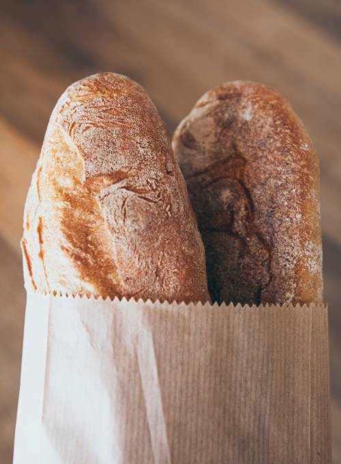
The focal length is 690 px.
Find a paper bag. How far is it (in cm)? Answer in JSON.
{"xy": [172, 382], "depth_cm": 27.8}
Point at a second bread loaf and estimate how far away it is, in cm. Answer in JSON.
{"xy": [253, 196], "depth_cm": 33.6}
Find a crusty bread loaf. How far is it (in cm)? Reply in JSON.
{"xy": [112, 200], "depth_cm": 29.5}
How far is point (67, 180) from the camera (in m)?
0.299
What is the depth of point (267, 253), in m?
0.331
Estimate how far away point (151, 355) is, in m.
0.276
